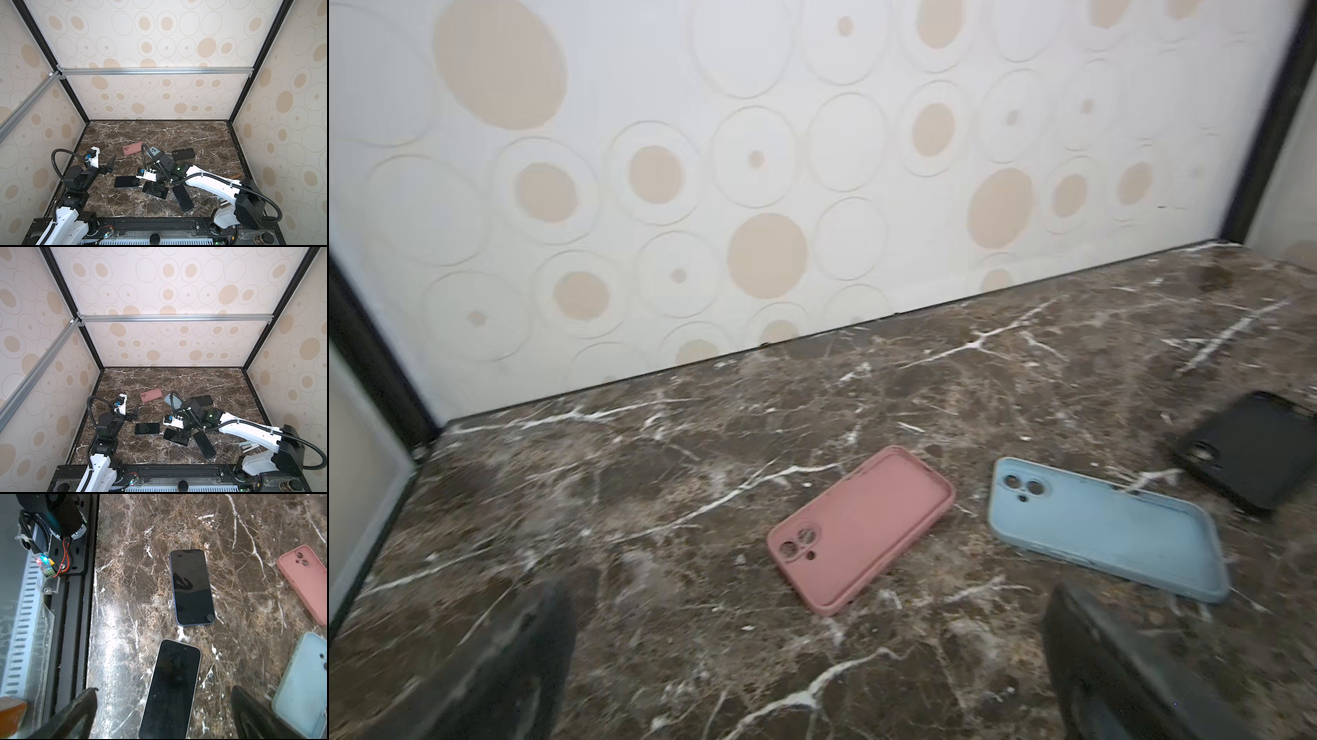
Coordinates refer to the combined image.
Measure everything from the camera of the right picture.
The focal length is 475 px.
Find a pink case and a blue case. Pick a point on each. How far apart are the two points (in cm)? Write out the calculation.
Pink case: at (860, 530), depth ≈ 37.3 cm
Blue case: at (1104, 530), depth ≈ 35.5 cm
Gap in the image plane ≈ 18.2 cm
Depth gap = 37.3 − 35.5 = 1.8 cm
Straight-line distance = √(gap in the image plane² + depth gap²) = √(18.2² + 1.8²) = 18.3 cm
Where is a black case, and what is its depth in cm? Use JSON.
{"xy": [1261, 449], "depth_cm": 40.0}
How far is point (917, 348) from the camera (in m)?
0.572
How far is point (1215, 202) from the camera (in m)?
0.756
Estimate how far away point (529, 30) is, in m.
0.428
